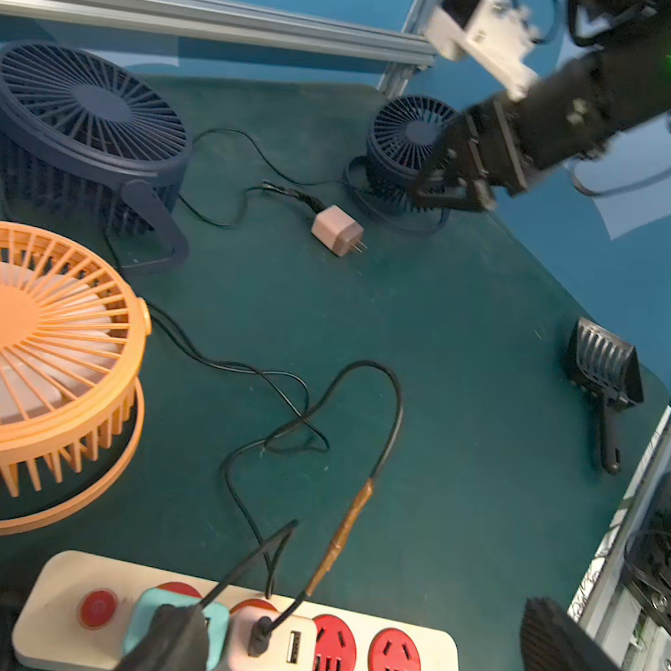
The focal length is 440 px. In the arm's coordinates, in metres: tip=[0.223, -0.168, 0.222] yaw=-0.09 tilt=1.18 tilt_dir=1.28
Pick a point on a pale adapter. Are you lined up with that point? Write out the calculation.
Pale adapter: at (283, 647)
Where the gripper would land if it went straight down: (226, 666)
Offset right in the image ≈ 0.026 m
Offset up in the image ≈ 0.008 m
Image right, in the arm's axes = (cos(yaw), sin(yaw)) = (cos(-0.09), sin(-0.09)) = (0.996, -0.090)
Image up, in the arm's axes = (-sin(yaw), cos(yaw)) = (0.090, 0.996)
Move = offset right × image right + offset up × image up = 0.026 × (0.996, -0.090) + 0.008 × (0.090, 0.996) = (0.027, 0.006) m
Goal = tip + move = (0.223, -0.168) + (0.027, 0.006) = (0.250, -0.162) m
Distance to move = √(0.027² + 0.006²) = 0.028 m
Lined up (within 0.02 m)? 0.028 ≥ 0.02, so no
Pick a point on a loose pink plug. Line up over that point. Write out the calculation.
Loose pink plug: at (338, 231)
Where the gripper would land if it went straight down: (226, 666)
Offset right in the image ≈ 0.055 m
Offset up in the image ≈ 0.364 m
Image right, in the arm's axes = (cos(yaw), sin(yaw)) = (cos(-0.09), sin(-0.09)) = (0.996, -0.090)
Image up, in the arm's axes = (-sin(yaw), cos(yaw)) = (0.090, 0.996)
Move = offset right × image right + offset up × image up = 0.055 × (0.996, -0.090) + 0.364 × (0.090, 0.996) = (0.088, 0.358) m
Goal = tip + move = (0.223, -0.168) + (0.088, 0.358) = (0.311, 0.190) m
Distance to move = √(0.088² + 0.358²) = 0.369 m
Lined up before moving (within 0.02 m)? 0.369 ≥ 0.02, so no
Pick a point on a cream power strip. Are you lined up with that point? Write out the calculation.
Cream power strip: at (416, 664)
Where the gripper would land if it went straight down: (226, 666)
Offset right in the image ≈ 0.122 m
Offset up in the image ≈ 0.008 m
Image right, in the arm's axes = (cos(yaw), sin(yaw)) = (cos(-0.09), sin(-0.09)) = (0.996, -0.090)
Image up, in the arm's axes = (-sin(yaw), cos(yaw)) = (0.090, 0.996)
Move = offset right × image right + offset up × image up = 0.122 × (0.996, -0.090) + 0.008 × (0.090, 0.996) = (0.122, -0.003) m
Goal = tip + move = (0.223, -0.168) + (0.122, -0.003) = (0.345, -0.171) m
Distance to move = √(0.122² + (-0.003)²) = 0.122 m
Lined up (within 0.02 m)? 0.122 ≥ 0.02, so no
